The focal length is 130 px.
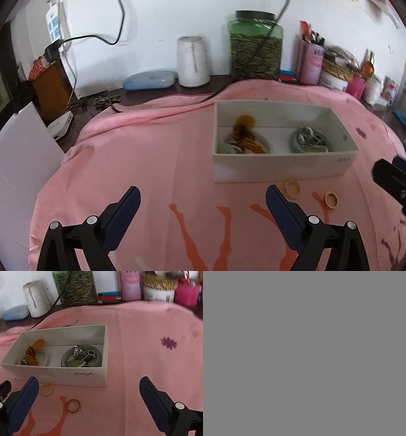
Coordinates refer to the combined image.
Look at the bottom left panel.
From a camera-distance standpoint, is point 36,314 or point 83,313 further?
point 36,314

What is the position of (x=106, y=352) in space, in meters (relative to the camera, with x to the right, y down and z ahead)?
(0.007, -0.002, 0.196)

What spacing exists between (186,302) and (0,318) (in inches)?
29.53

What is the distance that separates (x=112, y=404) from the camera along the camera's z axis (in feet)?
0.573

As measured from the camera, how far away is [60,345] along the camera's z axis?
267 mm

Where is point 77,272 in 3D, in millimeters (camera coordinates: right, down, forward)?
(-57, -199, 281)

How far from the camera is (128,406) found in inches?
6.65

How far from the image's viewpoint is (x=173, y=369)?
196mm

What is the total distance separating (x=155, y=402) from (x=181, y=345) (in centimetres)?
19.0

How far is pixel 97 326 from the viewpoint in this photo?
9.01 inches

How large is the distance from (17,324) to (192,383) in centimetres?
50.7

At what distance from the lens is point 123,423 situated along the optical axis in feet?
0.503

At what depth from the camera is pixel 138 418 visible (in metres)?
0.155

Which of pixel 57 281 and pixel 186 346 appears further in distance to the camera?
pixel 57 281

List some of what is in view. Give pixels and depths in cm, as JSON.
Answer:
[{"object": "white box", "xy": [59, 374], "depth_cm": 18.2}, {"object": "pink pen cup", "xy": [130, 277], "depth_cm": 30.7}]

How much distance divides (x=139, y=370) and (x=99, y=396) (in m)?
0.074

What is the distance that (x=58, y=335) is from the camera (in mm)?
251

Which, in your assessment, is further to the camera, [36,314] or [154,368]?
[36,314]
